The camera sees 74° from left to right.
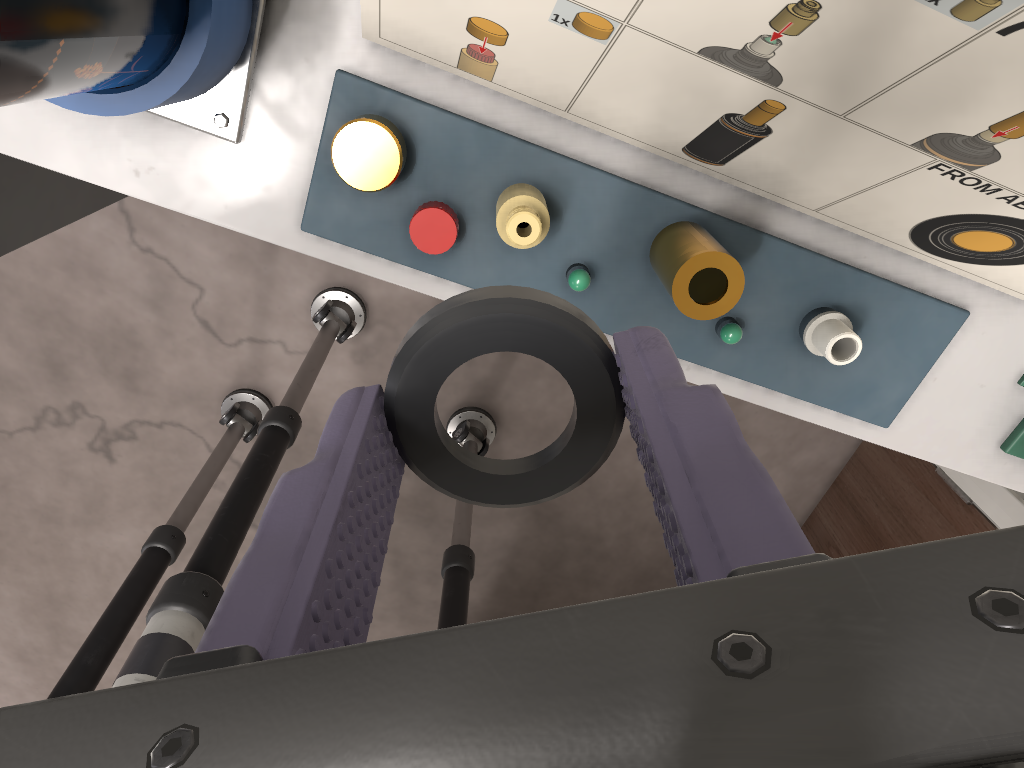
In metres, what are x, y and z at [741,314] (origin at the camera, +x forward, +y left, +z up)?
(0.420, -0.141, 0.043)

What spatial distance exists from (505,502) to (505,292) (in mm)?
49

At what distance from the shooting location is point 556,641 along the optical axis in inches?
2.43

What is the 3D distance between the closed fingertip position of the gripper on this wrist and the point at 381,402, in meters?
0.027

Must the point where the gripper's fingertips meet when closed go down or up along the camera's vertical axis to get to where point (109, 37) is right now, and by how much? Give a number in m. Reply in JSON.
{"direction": "up", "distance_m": 0.126}

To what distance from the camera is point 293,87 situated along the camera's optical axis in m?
0.360

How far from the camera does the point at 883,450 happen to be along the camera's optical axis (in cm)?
130.8

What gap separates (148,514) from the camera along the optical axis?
1.433 m

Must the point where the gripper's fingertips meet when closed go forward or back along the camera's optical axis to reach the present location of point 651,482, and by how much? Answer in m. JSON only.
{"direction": "back", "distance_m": 0.035}

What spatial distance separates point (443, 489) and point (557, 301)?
0.163 ft

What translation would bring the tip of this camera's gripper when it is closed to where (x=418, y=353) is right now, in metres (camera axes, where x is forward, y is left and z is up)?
(-0.015, 0.017, 0.009)

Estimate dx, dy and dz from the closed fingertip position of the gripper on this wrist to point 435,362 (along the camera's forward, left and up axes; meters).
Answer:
(-0.014, 0.014, 0.007)

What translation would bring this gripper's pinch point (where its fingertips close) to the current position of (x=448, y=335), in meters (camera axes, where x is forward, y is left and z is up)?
(-0.016, 0.011, 0.012)

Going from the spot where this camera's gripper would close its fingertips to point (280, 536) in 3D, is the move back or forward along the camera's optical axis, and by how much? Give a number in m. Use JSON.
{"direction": "back", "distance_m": 0.045}

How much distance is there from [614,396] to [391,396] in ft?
0.153

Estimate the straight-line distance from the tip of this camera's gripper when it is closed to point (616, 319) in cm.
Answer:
27.9

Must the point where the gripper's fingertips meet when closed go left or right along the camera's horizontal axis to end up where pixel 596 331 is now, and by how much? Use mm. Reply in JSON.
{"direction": "right", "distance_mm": 19}

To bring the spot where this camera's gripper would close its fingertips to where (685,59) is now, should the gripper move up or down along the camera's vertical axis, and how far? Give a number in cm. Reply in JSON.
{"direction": "up", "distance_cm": 13.7}

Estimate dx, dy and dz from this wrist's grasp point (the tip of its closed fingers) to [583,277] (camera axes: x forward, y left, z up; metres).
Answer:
(0.238, -0.042, 0.064)

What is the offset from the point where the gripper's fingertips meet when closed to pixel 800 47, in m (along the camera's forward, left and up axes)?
(0.102, -0.109, 0.128)
